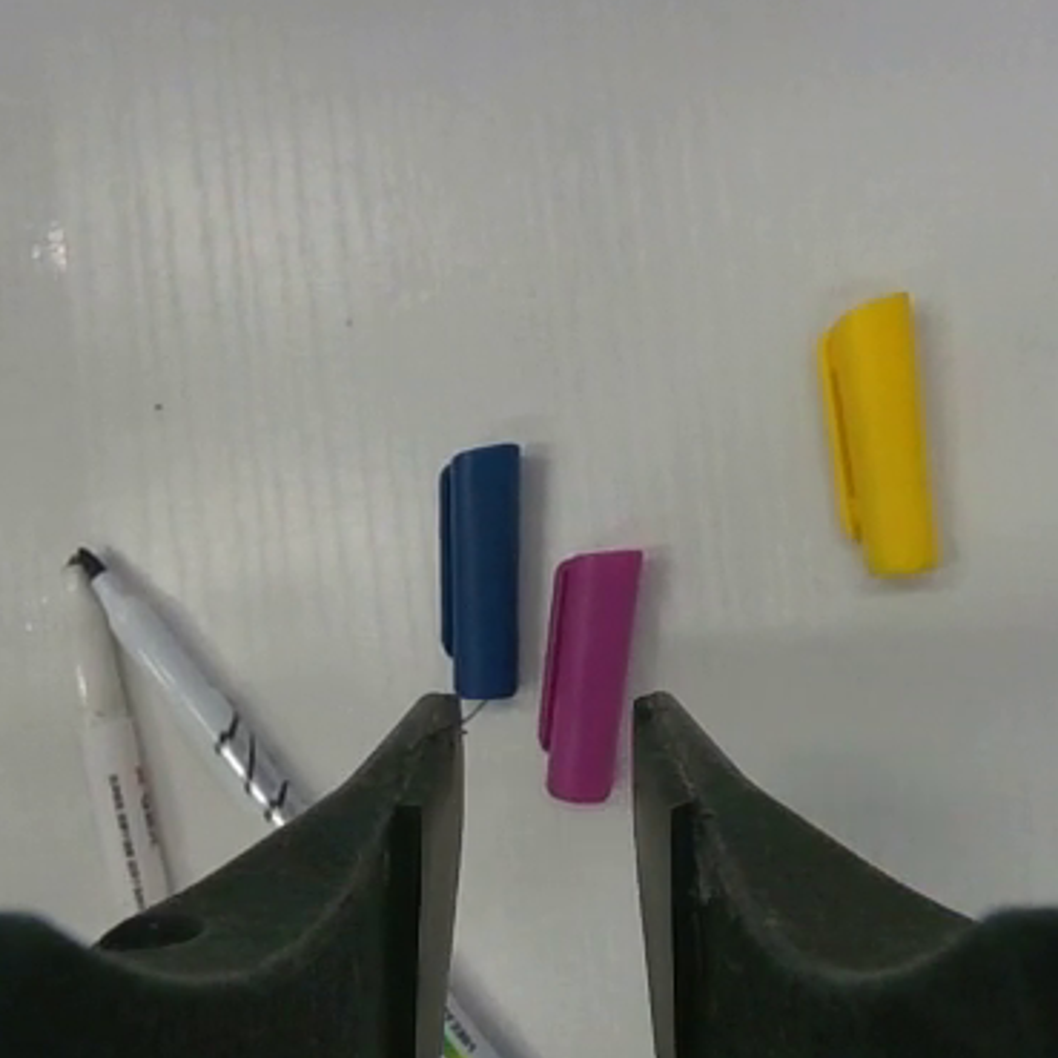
If the image were rotated 180 degrees in its own plane, which side of the blue cap near (483, 483) would the yellow cap near (870, 348) be on, left or right? left
Suppose you stand behind the camera facing the same way. Which shoulder, left or right, is the yellow cap near (870, 348) closer to? right
